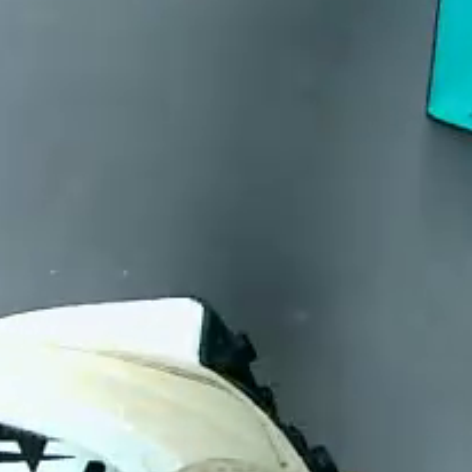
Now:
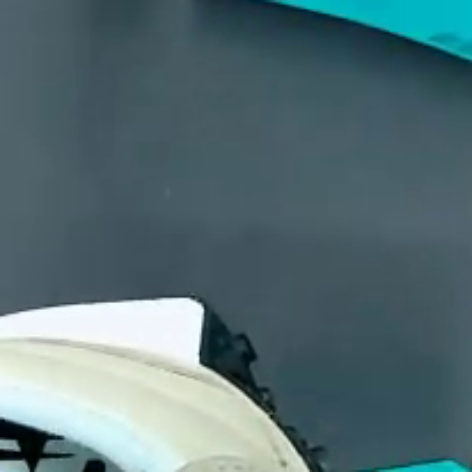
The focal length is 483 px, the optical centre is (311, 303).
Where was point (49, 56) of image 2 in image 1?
[141, 239]
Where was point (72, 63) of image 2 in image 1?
[187, 261]
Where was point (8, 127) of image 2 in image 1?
hidden
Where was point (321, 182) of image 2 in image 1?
out of view
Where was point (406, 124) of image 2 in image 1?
out of view
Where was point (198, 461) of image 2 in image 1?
on the gripper
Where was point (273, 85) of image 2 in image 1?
out of view
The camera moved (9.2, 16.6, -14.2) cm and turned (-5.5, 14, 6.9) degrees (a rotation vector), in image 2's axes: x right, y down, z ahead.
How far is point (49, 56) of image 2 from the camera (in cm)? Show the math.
Match in image 1: (141, 239)
Lens distortion: too large to triangulate
Depth by eye ≈ 30.8 cm
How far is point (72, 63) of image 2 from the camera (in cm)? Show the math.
Match in image 1: (187, 261)
Lens distortion: too large to triangulate
Depth by eye ≈ 31.5 cm
